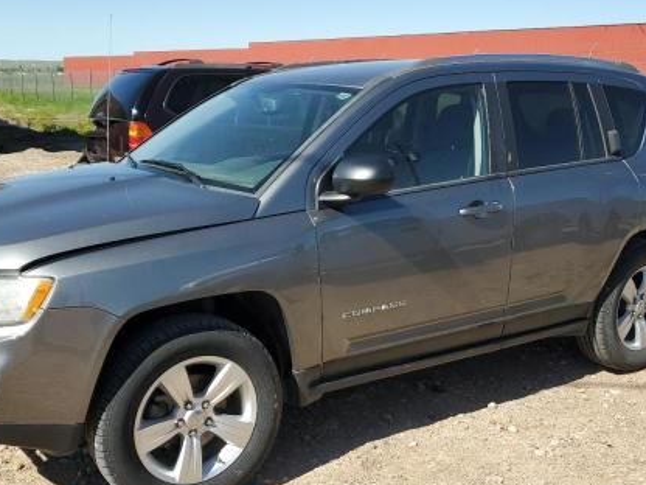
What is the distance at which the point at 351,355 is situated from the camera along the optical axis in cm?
388

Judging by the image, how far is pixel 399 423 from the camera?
4422 mm

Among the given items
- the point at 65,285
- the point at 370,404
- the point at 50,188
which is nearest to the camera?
the point at 65,285

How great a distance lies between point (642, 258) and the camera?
16.4 ft

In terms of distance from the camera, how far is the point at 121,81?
9.35 metres

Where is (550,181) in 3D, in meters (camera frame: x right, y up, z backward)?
(1.20, 0.32, -4.50)

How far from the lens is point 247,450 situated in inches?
141

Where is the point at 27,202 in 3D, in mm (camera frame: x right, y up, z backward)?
(-1242, 165, -3586)

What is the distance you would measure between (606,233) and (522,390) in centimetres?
101

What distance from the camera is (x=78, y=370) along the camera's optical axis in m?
3.14

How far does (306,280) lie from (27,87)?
59936mm

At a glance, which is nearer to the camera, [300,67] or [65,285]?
[65,285]

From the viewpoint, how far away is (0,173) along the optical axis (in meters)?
15.1

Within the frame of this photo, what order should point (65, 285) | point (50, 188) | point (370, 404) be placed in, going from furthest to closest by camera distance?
point (370, 404) → point (50, 188) → point (65, 285)

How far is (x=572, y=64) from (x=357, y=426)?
2388 millimetres

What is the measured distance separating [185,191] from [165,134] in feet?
3.79

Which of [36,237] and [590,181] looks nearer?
[36,237]

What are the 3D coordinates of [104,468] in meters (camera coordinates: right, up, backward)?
(-0.85, -0.88, -3.30)

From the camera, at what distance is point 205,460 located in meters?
3.58

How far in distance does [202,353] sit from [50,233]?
75 centimetres

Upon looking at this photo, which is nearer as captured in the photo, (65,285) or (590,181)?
(65,285)

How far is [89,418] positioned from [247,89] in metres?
2.19

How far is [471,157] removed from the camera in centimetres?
431
